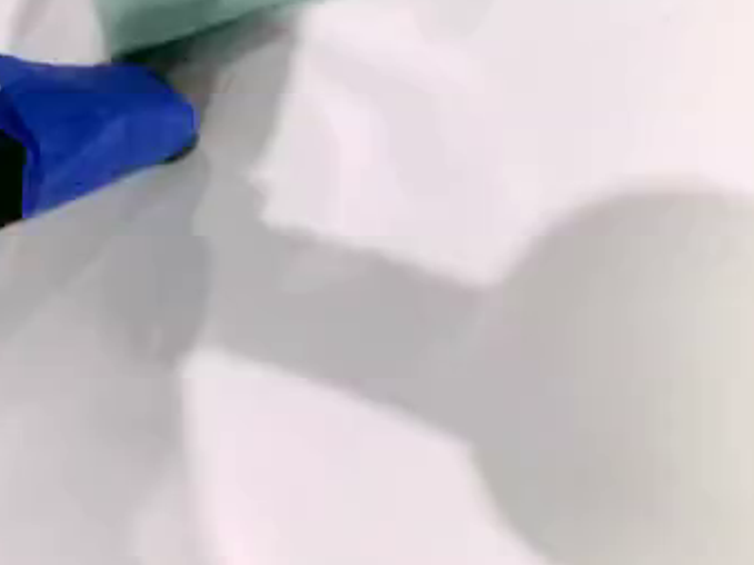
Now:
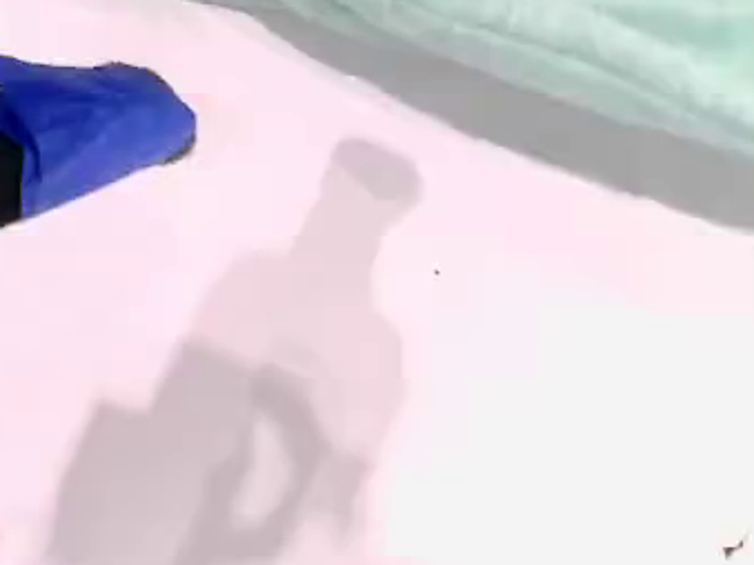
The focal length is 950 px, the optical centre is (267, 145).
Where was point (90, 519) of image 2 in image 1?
out of view
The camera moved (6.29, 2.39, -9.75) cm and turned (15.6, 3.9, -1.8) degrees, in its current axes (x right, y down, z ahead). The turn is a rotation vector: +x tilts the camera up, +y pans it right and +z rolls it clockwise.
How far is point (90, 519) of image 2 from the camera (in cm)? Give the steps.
In image 1: out of view, so can't triangulate
Depth ≈ 16.8 cm
